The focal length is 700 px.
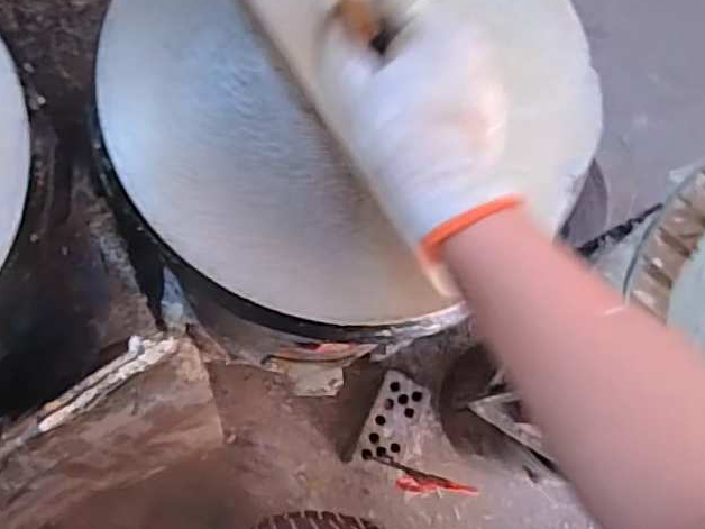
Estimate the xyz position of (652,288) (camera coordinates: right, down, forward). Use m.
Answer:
(0.244, 0.022, 0.605)

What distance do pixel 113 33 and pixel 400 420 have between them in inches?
36.39

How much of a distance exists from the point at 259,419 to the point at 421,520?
14.45 inches

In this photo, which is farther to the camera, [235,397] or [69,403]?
[235,397]

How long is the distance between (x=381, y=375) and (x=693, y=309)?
83.6 centimetres

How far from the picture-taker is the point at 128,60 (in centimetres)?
52.4

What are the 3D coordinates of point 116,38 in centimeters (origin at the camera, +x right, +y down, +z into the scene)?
(-18.0, -16.9, 53.0)

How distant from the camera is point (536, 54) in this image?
602 millimetres

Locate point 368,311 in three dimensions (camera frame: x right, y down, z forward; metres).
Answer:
(0.010, 0.036, 0.514)

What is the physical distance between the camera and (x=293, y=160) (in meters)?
0.53

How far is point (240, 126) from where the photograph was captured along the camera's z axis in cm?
52.7

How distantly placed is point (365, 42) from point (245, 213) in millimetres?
192

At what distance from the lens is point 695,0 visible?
1.92 meters

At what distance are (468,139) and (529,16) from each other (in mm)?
312

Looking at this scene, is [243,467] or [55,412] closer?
[55,412]

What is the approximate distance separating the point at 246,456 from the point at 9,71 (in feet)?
3.07

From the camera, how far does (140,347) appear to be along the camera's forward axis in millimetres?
585

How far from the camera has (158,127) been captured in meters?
0.52

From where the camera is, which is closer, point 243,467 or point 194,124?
point 194,124

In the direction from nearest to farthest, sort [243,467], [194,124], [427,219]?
[427,219] < [194,124] < [243,467]

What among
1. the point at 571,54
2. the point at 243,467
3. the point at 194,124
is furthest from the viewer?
the point at 243,467

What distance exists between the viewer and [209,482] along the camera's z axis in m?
1.27

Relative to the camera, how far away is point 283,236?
1.676 ft
